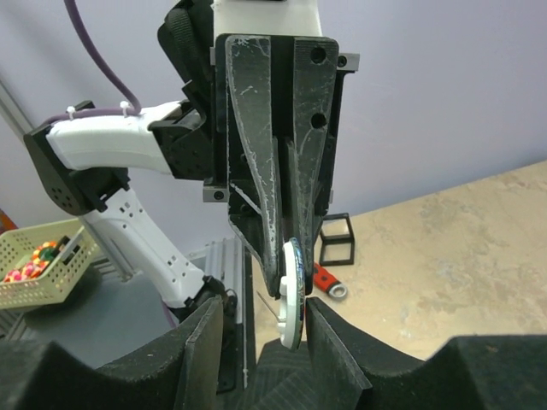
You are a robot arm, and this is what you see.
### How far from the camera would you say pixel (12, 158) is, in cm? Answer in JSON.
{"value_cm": 85.0}

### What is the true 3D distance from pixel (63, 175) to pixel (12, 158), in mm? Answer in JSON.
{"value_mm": 539}

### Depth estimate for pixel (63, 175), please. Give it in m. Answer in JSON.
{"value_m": 0.448}

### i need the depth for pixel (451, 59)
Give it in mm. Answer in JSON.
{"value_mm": 708}

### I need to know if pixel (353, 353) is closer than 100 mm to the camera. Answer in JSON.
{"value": true}

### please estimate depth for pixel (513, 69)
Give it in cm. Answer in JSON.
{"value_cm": 72.7}

